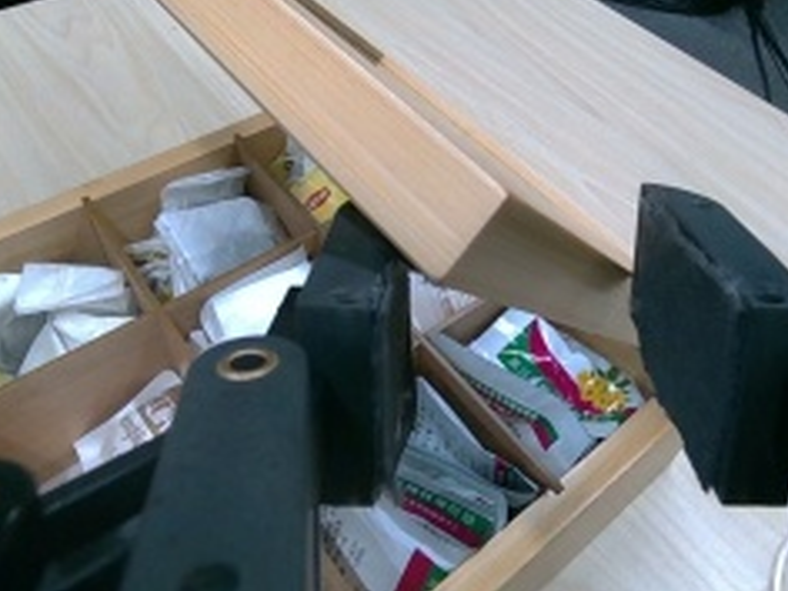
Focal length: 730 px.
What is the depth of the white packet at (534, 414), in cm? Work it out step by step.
Actual size ≈ 5.0 cm
Edges: (472, 352), (578, 458)
Apparent size = √((578 - 472)² + (458 - 352)²) = 150 px
Distance = focal length × actual size / apparent size = 730 × 5.0 / 150 = 24.3 cm
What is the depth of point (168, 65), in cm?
49.2
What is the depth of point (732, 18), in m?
1.815
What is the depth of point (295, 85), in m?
0.087
